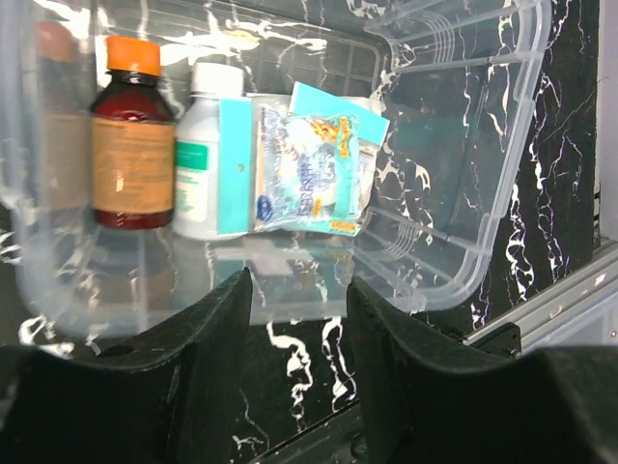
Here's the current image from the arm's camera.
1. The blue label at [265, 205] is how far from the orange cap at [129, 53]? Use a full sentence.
From the orange cap at [129, 53] to the blue label at [265, 205] it is 10.8cm.
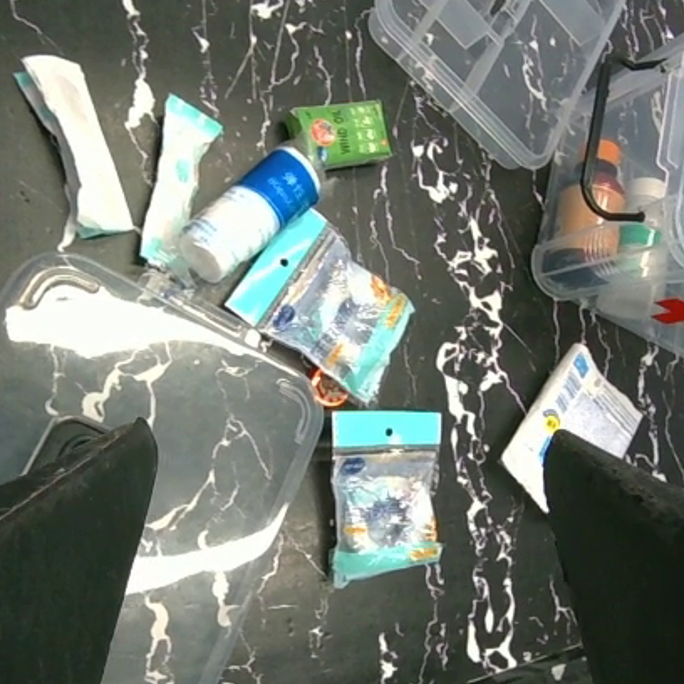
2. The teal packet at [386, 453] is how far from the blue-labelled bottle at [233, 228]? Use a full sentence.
From the blue-labelled bottle at [233, 228] to the teal packet at [386, 453] it is 15.3cm.
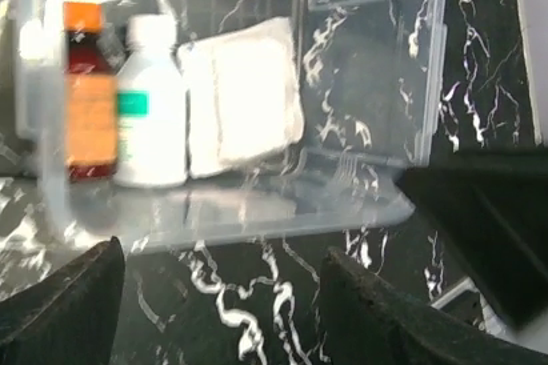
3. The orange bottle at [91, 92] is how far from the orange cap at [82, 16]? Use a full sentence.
From the orange cap at [82, 16] to the orange bottle at [91, 92] it is 4.2cm.
